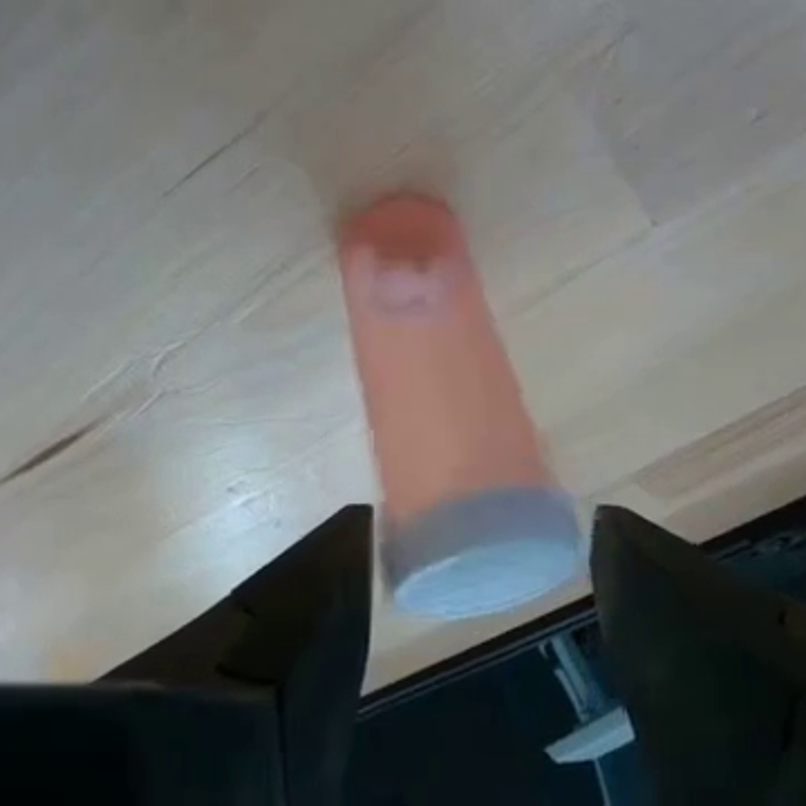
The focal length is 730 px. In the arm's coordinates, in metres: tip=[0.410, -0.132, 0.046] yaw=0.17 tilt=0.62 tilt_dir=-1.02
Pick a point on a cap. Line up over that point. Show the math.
Cap: pixel (475, 558)
Where the gripper would land: (482, 536)
Error right in the image: about -0.005 m
Error up in the image: about 0.016 m (as if seen from straight overhead; perspective puts the point's pixel below the landing spot)
Image right, in the arm's axes = (cos(yaw), sin(yaw)) = (cos(0.17), sin(0.17)) = (0.986, 0.169)
Image up, in the arm's axes = (-sin(yaw), cos(yaw)) = (-0.169, 0.986)
Move = error right * image right + error up * image up = -0.005 * (0.986, 0.169) + 0.016 * (-0.169, 0.986) = (-0.008, 0.015) m
Goal = tip + move = (0.410, -0.132) + (-0.008, 0.015) = (0.402, -0.117) m
Distance to move = sqrt((-0.008)^2 + 0.015^2) = 0.017 m
Lined up before the move (within 0.02 m)? 0.017 < 0.02, so yes
